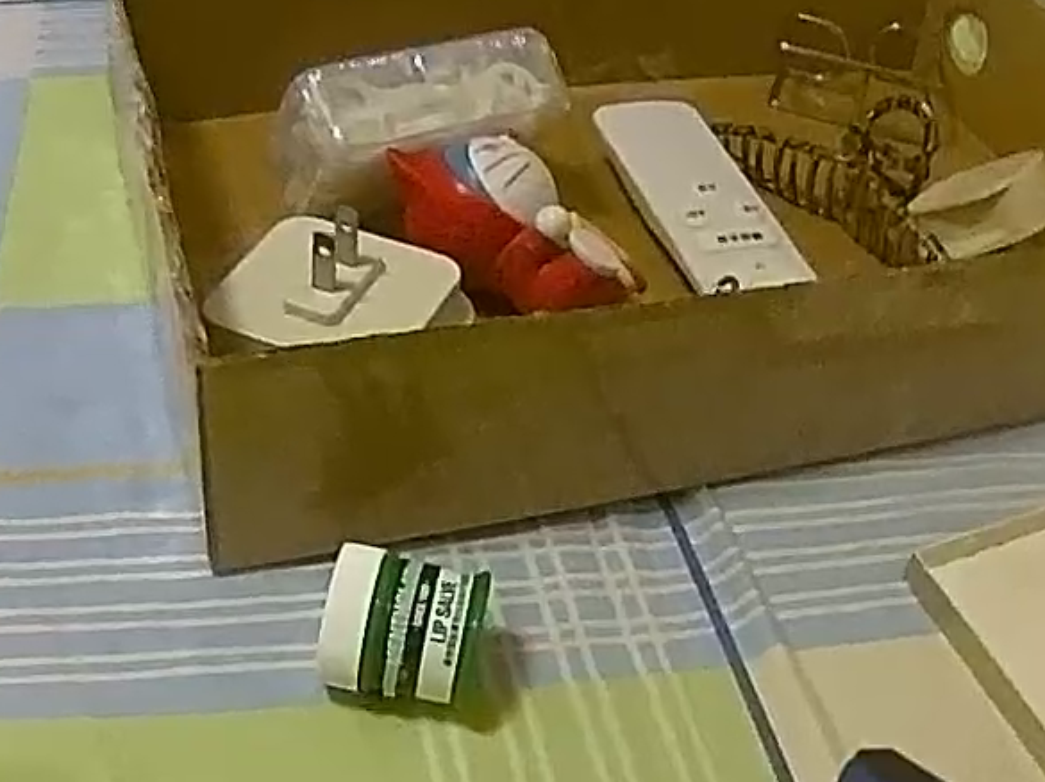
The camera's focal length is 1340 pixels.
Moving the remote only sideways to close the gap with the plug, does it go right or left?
left

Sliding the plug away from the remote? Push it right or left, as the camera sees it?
left

